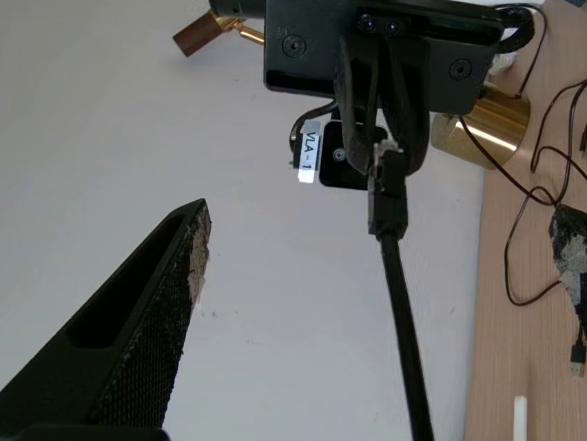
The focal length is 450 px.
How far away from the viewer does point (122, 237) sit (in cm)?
55.7

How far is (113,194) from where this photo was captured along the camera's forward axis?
58.0 centimetres

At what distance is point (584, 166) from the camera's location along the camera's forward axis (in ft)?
1.559

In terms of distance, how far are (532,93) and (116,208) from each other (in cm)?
61.7

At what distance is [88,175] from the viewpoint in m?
0.586

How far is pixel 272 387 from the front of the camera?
507 mm

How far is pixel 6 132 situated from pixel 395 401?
0.582m

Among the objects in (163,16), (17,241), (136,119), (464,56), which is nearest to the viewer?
(464,56)

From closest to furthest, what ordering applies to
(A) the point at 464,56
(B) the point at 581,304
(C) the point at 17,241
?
(B) the point at 581,304
(A) the point at 464,56
(C) the point at 17,241

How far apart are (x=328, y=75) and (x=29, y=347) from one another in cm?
44.5

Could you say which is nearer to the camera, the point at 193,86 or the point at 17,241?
the point at 17,241

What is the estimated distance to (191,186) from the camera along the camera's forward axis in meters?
0.606

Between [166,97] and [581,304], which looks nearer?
[581,304]

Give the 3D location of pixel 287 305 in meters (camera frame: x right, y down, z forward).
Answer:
(-0.005, 0.106, 0.556)

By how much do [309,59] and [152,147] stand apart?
0.457m

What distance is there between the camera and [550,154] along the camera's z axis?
0.556m

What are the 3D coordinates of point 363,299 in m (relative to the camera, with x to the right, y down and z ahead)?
(0.094, 0.105, 0.580)

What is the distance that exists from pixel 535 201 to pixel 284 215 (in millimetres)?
334

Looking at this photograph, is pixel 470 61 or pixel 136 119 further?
pixel 136 119

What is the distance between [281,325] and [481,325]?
0.884 ft

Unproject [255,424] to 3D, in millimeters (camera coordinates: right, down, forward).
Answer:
(-40, 223, 486)

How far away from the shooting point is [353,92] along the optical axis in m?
0.175

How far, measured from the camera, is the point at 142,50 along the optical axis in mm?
694
